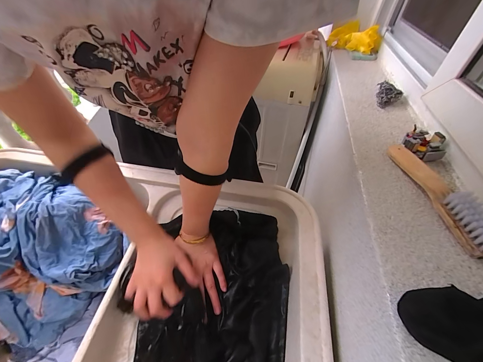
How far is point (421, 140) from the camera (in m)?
0.36
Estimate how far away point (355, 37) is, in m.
0.71
